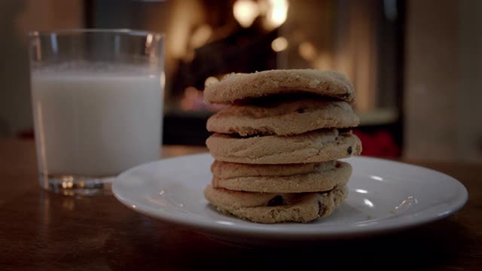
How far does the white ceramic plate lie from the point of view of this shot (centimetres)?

43.0 cm

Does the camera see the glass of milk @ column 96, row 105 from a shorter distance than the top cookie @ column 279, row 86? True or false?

false

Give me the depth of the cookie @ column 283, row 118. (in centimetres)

40.3 cm

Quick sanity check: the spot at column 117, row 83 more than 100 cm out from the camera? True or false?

false

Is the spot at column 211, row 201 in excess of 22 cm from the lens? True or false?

true

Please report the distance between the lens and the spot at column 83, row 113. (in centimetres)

52.6 cm

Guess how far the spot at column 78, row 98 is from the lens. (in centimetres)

52.5 cm

